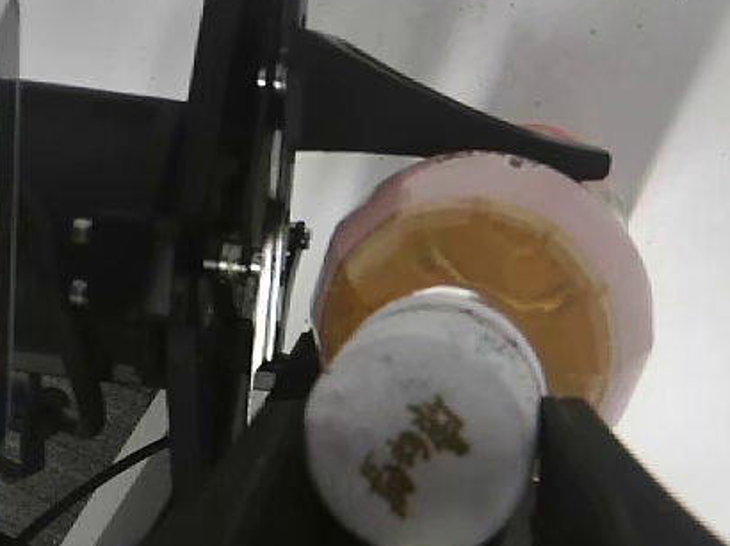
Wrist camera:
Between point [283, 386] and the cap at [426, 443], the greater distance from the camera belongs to point [283, 386].
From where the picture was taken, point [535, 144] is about 18 centimeters away.
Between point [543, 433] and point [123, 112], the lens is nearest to point [543, 433].
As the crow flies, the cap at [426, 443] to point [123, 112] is 10 centimeters.
